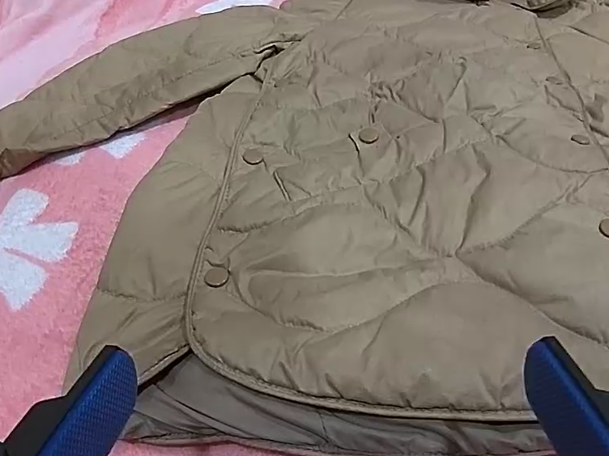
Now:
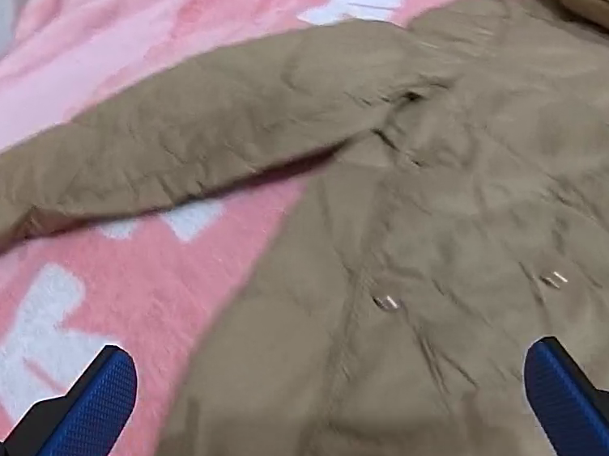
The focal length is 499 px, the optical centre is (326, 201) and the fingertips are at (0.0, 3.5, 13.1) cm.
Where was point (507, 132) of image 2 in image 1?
[340, 61]
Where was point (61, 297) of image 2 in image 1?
[31, 207]
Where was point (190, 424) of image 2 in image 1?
[126, 240]
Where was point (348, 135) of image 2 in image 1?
[230, 78]
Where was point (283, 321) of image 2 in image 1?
[185, 178]
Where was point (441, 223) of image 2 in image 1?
[288, 114]
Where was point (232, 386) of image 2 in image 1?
[152, 214]
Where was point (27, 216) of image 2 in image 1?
[0, 158]
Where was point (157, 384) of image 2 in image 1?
[102, 239]
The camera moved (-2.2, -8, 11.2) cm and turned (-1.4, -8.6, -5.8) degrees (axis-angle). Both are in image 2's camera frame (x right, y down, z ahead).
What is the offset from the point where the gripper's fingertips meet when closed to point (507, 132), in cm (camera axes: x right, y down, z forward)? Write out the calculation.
In image 1: (340, 61)
Lens distortion: small
Without the rotation = (340, 61) rotated by (1.4, 8.6, 5.8) degrees = (431, 51)
Parallax in y = 51 - 132 = -81 px
Pixels from centre = 51 - 201 = -150 px
Depth = (focal length * move down - pixels from centre * move ahead) / parallax = (499 * (-8) - (-150) * 11.2) / (-81) = (-3992 - (-1680)) / (-81) = -2312 / (-81) = 28.5 cm
Right of the camera: about 10.9 cm
Down from the camera: about -4.1 cm
Offset = (right, down, depth) - fingertips = (10.9, -4.1, 28.5) - (0.0, 3.5, 13.1) = (10.9, -7.6, 15.4) cm
If I closed now, would that point be between the fingertips? no
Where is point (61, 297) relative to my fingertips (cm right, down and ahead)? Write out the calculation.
In image 1: (31, 207)
Lens distortion: too large to triangulate
Depth by eye: about 25.2 cm
Right of the camera: about -15.1 cm
Down from the camera: about 5.5 cm
Offset = (right, down, depth) - fingertips = (-15.1, 5.5, 25.2) - (0.0, 3.5, 13.1) = (-15.1, 2.0, 12.1) cm
If I closed now, would that point be between the fingertips? no
